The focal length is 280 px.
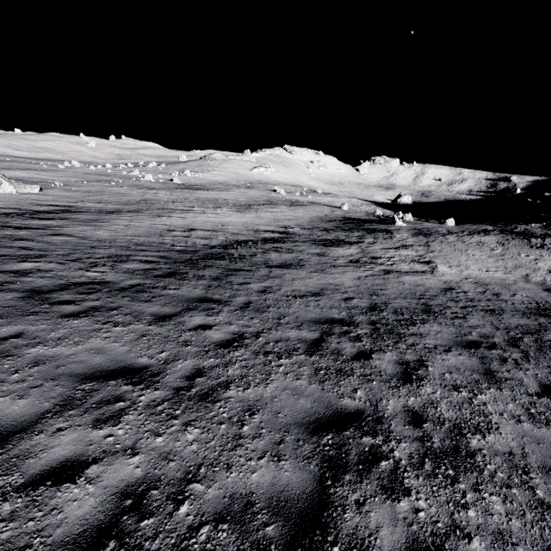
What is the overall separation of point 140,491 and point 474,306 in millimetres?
13148

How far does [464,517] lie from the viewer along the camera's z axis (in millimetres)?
3318

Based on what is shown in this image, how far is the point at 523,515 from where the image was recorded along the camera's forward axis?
3426 millimetres

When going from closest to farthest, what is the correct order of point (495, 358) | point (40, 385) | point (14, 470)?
point (14, 470) < point (40, 385) < point (495, 358)

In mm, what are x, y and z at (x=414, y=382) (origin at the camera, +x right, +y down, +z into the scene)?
(2987, 2302, 5918)

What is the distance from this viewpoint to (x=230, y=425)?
14.0ft

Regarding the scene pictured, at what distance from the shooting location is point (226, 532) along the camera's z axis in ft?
9.55

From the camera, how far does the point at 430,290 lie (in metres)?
13.3

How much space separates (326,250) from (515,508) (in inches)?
665

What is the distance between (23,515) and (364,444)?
13.8ft

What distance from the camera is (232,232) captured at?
2211 centimetres

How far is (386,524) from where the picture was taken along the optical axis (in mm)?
3152

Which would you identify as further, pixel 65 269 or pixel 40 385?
pixel 65 269

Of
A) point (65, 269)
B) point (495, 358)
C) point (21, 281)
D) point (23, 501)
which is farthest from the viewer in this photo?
point (65, 269)

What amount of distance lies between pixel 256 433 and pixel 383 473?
1837mm

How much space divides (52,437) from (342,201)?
232 ft

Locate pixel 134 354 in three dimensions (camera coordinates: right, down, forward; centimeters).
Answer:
(-296, 165, 579)

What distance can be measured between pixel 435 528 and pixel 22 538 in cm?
433

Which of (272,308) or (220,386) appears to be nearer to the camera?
(220,386)

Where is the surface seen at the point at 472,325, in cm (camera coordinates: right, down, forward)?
(675, 173, 945)

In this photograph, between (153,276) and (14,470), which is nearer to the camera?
(14,470)

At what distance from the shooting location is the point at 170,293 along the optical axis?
943 cm

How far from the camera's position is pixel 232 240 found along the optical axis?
19172 millimetres
